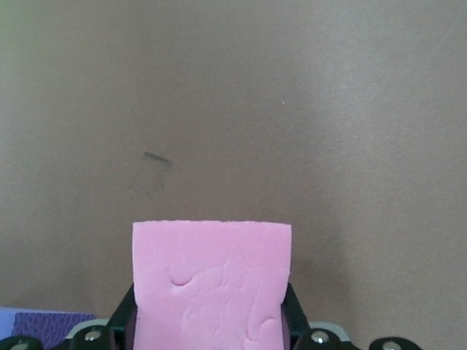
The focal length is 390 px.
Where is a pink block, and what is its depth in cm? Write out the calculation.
Location: (210, 279)
Opposite edges: (138, 311), (280, 317)
Apparent span = sqrt((280 - 138)^2 + (317 - 311)^2) = 142 px
Physical span ≈ 5.1 cm
Depth = focal length * physical span / apparent span = 390 * 5.1 / 142 = 14.0 cm
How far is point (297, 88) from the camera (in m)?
0.227
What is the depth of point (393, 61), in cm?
22.1
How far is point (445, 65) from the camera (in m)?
0.213
